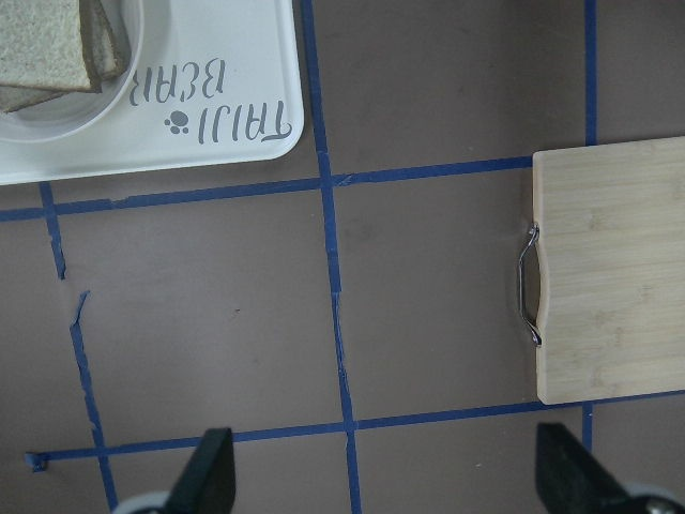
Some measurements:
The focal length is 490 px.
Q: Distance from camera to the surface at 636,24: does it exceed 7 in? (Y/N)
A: Y
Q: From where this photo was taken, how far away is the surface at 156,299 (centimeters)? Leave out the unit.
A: 45.0
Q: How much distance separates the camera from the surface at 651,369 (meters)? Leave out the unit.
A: 0.467
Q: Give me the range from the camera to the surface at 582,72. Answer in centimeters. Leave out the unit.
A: 42.2
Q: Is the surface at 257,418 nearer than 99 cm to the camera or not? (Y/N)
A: Y
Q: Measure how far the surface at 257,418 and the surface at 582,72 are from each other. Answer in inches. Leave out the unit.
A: 17.0
